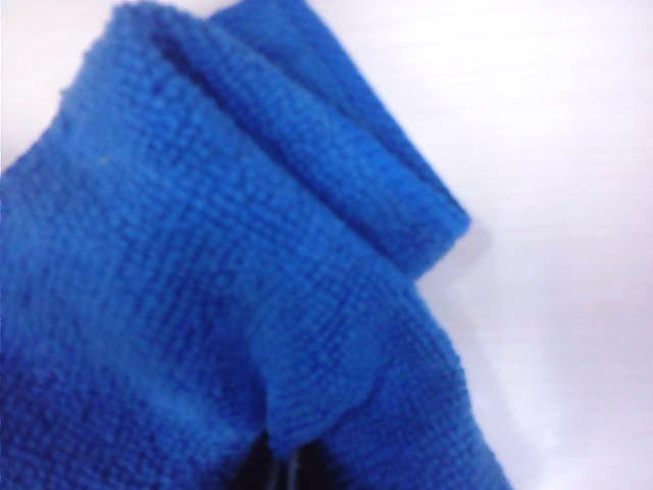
How far does the camera sit from point <273, 118>?
(a) 17.3 cm
(b) 4.7 cm
(c) 9.1 cm
Answer:
c
Estimate the camera's range to point <308, 26>.
(a) 4.5 cm
(b) 9.5 cm
(c) 20.0 cm
(d) 41.9 cm
Answer:
b
Point <483, 231> — depth?
(a) 3.1 cm
(b) 5.7 cm
(c) 10.2 cm
Answer:
c
Estimate how far from the lens point <423, 352> is.
(a) 86.7 cm
(b) 9.3 cm
(c) 41.1 cm
(d) 19.5 cm
Answer:
b
From the viewpoint of this shot, is point <520, 377> under 8.7 cm away?
(a) Yes
(b) No
Answer:
b
Estimate the true distance between point <273, 118> and point <619, 115>.
(a) 0.7 cm
(b) 3.3 cm
(c) 7.2 cm
(d) 1.5 cm
Answer:
c
how far is it point <308, 26> to point <423, 352>
(a) 7.0 cm
(b) 14.9 cm
Answer:
a
